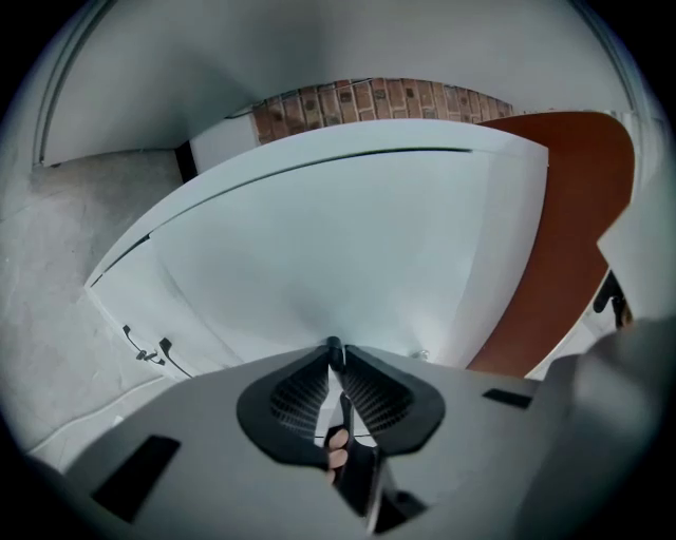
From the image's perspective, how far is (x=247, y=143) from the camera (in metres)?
0.430

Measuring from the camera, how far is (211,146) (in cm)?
41.0

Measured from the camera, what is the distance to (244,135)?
1.353 feet

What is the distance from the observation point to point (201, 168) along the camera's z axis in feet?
1.458
